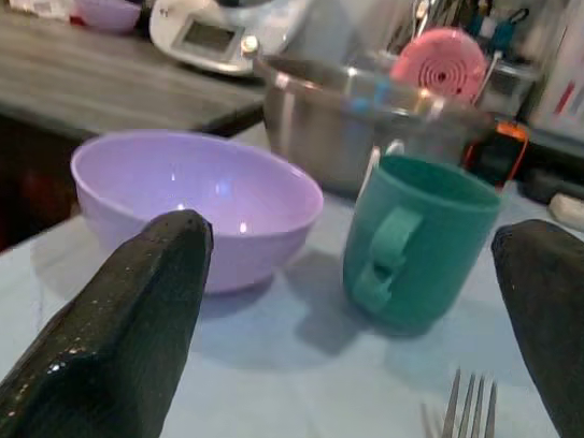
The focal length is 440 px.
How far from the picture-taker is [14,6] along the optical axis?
975mm

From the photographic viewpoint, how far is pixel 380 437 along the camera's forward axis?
0.625 ft

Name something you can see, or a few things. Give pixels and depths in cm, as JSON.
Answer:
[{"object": "fork", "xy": [465, 429], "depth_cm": 20.0}]

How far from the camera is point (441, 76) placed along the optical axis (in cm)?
60.5

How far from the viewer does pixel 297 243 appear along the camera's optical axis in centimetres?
23.4

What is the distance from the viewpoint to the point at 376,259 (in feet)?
0.681

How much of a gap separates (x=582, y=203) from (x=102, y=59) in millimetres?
779

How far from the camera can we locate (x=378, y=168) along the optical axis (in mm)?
228

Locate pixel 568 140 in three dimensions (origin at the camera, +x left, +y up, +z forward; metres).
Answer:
(-0.407, 0.117, 0.619)

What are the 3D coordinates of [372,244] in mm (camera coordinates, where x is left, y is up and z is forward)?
(-39, -12, 207)

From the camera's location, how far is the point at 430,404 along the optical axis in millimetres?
213

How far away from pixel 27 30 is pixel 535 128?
0.918 m

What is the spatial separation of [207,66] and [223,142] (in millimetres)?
539

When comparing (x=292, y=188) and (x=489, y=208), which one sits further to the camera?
(x=292, y=188)

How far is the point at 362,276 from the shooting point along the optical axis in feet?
0.713

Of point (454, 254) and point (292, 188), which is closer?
point (454, 254)

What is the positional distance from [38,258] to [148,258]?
0.702 feet

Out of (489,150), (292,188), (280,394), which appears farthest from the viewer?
(489,150)
